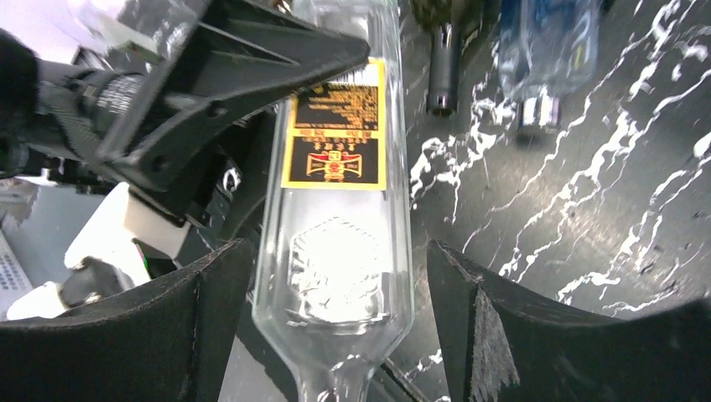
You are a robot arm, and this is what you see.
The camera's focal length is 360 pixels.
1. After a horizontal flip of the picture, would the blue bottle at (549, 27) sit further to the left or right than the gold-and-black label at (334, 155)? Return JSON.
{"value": "left"}
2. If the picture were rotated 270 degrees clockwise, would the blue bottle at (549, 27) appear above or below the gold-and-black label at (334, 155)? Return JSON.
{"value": "above"}
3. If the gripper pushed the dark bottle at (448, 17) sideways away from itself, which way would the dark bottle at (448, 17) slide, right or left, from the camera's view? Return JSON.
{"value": "right"}
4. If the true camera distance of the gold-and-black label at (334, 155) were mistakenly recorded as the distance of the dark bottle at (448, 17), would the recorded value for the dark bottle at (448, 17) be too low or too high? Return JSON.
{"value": "too low"}
